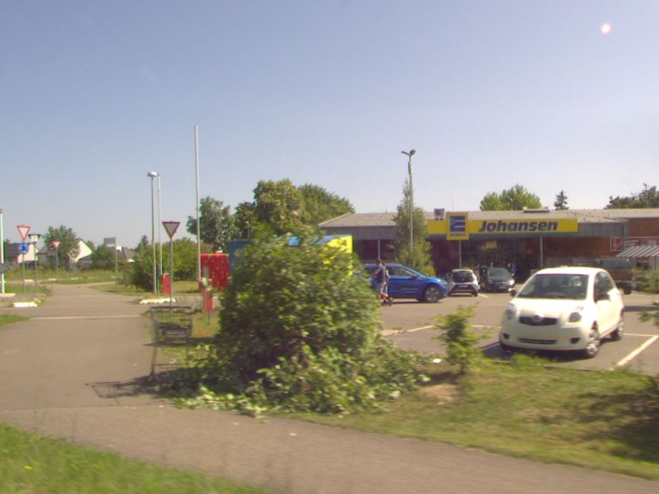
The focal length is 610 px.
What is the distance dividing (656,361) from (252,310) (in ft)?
22.6

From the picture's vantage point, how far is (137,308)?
2280 cm

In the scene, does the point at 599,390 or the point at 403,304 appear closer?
the point at 599,390

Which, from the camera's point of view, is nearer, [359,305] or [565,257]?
[359,305]

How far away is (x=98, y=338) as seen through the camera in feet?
47.5

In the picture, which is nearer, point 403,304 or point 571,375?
point 571,375

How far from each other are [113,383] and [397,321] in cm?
921

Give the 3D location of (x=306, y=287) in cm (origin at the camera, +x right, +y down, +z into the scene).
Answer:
(-30, 54, 851)

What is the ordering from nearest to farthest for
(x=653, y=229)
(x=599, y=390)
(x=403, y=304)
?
(x=599, y=390), (x=403, y=304), (x=653, y=229)

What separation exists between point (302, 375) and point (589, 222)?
43712mm

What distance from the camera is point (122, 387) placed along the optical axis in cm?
910

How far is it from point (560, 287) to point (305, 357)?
586 cm

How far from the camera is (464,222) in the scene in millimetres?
46937

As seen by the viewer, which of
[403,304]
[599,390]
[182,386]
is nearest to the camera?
[599,390]

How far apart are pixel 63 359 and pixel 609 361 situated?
31.9 feet

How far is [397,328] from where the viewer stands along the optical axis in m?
14.7

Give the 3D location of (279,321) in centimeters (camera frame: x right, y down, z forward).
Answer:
(-66, 97, 835)

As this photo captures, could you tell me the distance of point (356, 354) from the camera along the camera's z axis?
885 centimetres

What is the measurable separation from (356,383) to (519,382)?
2.39 m

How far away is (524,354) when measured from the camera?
1105 cm

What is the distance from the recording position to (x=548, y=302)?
1061cm

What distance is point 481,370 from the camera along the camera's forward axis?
9393 mm

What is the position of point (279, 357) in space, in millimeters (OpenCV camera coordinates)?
(-685, 1498, 8620)
